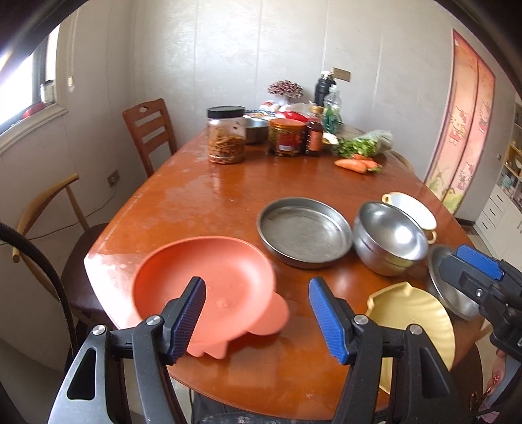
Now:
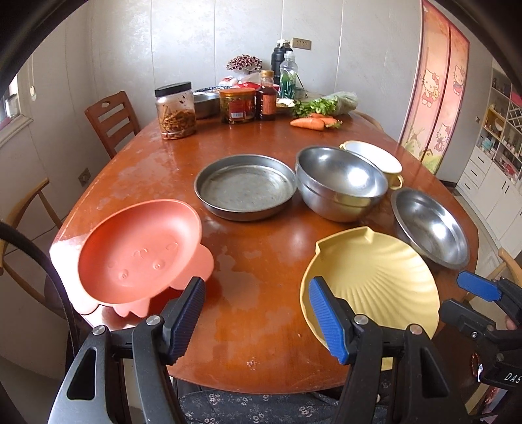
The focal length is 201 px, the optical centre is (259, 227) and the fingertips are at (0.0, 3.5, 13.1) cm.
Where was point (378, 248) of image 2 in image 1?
[414, 300]
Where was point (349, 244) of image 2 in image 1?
[392, 296]
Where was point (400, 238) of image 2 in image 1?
[430, 292]
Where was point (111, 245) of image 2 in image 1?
[168, 274]
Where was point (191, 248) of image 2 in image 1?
[263, 293]
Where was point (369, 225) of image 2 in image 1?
[407, 279]
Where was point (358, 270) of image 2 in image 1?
[397, 319]
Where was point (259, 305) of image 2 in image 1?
[319, 347]
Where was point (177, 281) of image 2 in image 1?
[255, 326]
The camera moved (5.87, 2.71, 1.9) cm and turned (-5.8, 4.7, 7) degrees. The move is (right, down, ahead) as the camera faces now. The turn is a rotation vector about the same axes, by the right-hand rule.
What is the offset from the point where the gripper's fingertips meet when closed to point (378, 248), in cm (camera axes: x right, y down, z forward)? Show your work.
Same point in image 1: (414, 300)
Lens distortion: too large to triangulate
Depth ≈ 19.1 cm
Right of the camera ≈ 13.1 cm
Down from the camera ≈ 2.2 cm
Offset = (right, down, depth) - fingertips = (13.1, 2.2, 19.1) - (0.0, 3.5, 13.1) = (13.1, -1.3, 6.0) cm
Is that point where the fingertips would close? no
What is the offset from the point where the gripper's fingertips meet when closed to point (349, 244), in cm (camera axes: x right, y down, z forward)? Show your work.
Same point in image 1: (392, 296)
Lens distortion: too large to triangulate
Depth ≈ 19.5 cm
Right of the camera ≈ 9.5 cm
Down from the camera ≈ 1.7 cm
Offset = (right, down, depth) - fingertips = (9.5, 1.7, 19.5) - (0.0, 3.5, 13.1) = (9.5, -1.8, 6.4) cm
Is that point where the fingertips would close? no
